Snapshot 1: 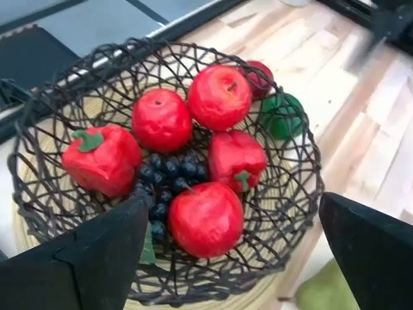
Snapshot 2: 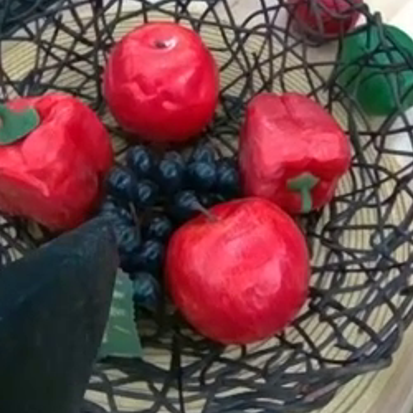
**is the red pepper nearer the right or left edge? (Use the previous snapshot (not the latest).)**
left

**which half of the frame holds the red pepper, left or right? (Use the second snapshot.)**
right

